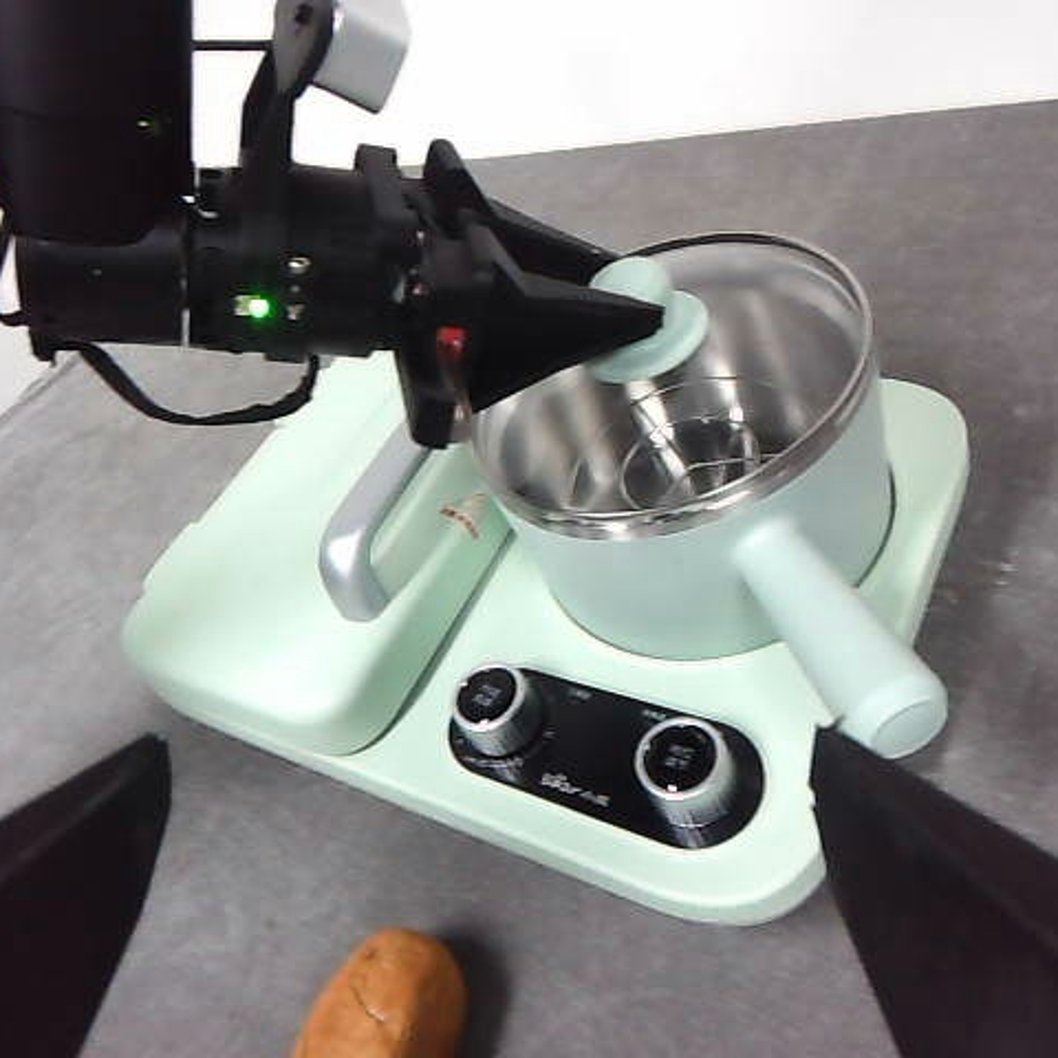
Quick one: is the knob at <684, 765> under 0.07 m wide? Answer yes or no.
Yes
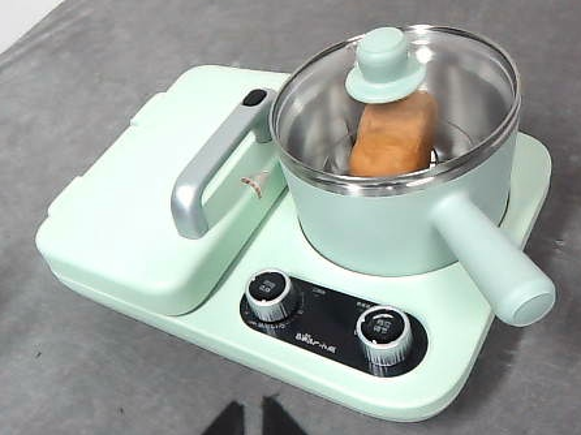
Quick one: is the lid at <377, 67> under 0.07 m wide? Answer yes or no.
No
